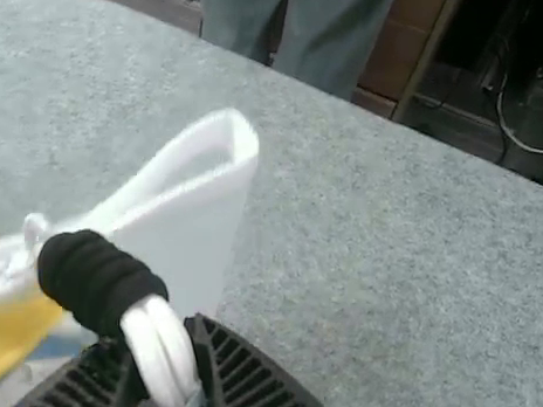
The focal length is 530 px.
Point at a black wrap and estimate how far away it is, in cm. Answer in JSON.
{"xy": [101, 278], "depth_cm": 12.1}
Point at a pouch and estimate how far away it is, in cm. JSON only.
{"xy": [190, 198], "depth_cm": 16.8}
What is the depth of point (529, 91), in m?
1.40
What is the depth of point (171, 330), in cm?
11.6
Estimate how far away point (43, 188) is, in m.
0.44
